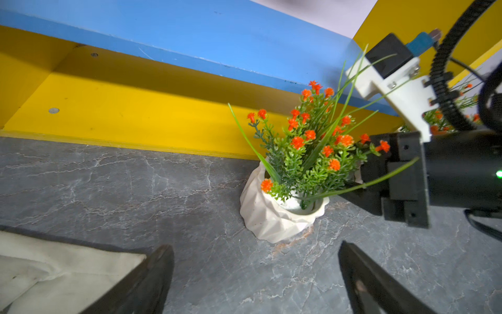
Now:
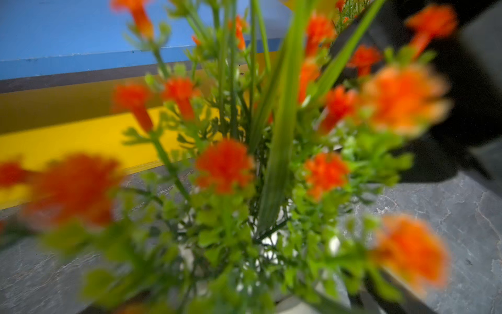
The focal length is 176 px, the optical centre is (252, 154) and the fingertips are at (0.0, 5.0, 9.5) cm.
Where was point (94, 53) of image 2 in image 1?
[263, 75]
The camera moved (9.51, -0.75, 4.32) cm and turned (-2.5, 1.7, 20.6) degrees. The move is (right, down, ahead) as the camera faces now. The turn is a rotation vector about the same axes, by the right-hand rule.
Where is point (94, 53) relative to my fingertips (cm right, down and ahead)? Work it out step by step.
Match in image 1: (263, 75)
Lens distortion: small
Without the rotation = (263, 75) rotated by (2.5, -1.7, -20.6) degrees = (228, 68)
Shift in x = 228 - 94 = 134 px
Pixels from centre = 228 - 252 = -24 px
Depth = (focal length × move right - pixels from centre × move ahead) / shift = (176 × 9.51 - (-24) × 4.32) / 134 = (1673.76 - (-103.68)) / 134 = 1777.44 / 134 = 13.3 cm
Right of the camera ≈ -12.0 cm
Down from the camera ≈ -7.3 cm
From the fingertips = (right, down, depth) - fingertips = (-12.0, -7.3, 13.3) - (0.0, 5.0, 9.5) = (-12.0, -12.3, 3.8) cm
Between the fingers? no
